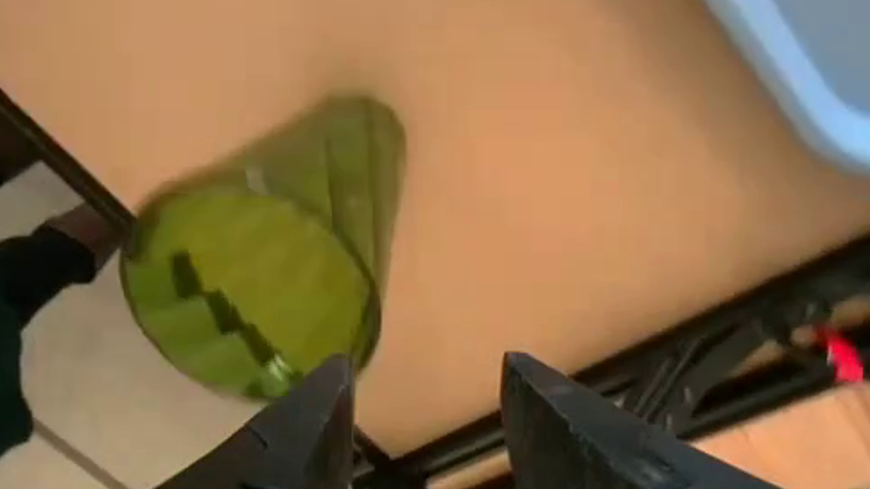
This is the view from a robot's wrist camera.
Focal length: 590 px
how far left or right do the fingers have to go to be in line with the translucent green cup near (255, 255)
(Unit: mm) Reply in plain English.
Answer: It comes to 58 mm to the left.
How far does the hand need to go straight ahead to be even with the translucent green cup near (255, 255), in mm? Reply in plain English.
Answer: That'd be 106 mm.
